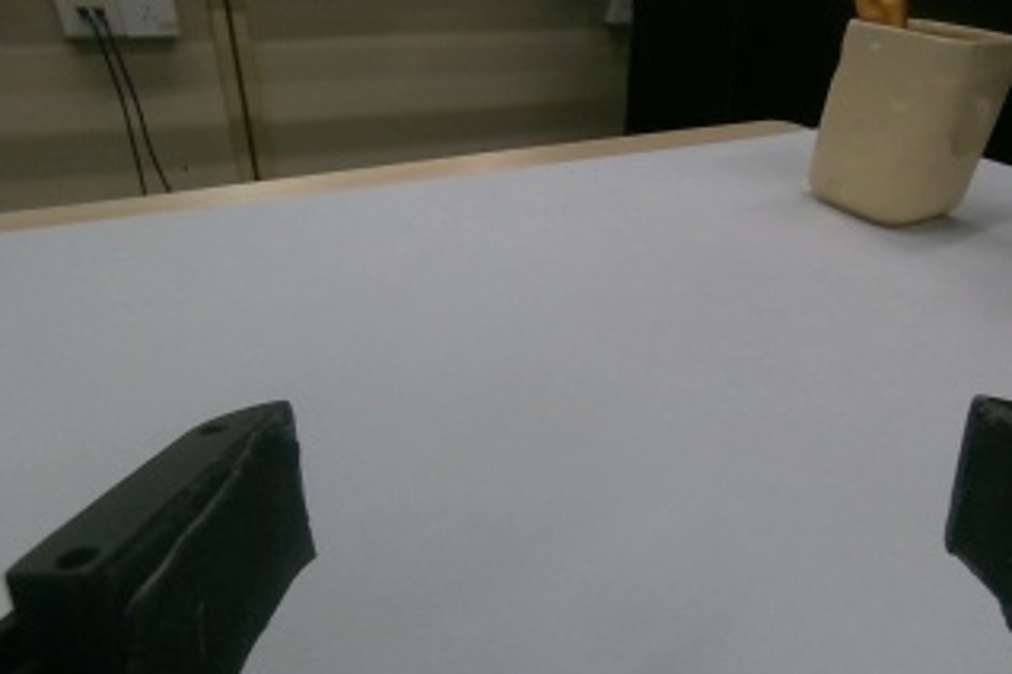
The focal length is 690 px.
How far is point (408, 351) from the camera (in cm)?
27.6
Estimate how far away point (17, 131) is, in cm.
114.5
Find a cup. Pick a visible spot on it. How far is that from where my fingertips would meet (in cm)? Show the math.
Where the fingertips would meet: pixel (616, 428), depth ≈ 11.4 cm
Cup: pixel (914, 122), depth ≈ 39.5 cm
Forward = object depth - fingertip depth = 39.5 - 11.4 = 28.1 cm
Right of the fingertips ≈ 19.6 cm
Down from the fingertips ≈ -15.7 cm
Total distance = sqrt(forward^2 + right^2 + down^2) = sqrt(28.1^2 + 19.6^2 + (-15.7)^2) = 37.7 cm
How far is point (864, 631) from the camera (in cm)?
18.2
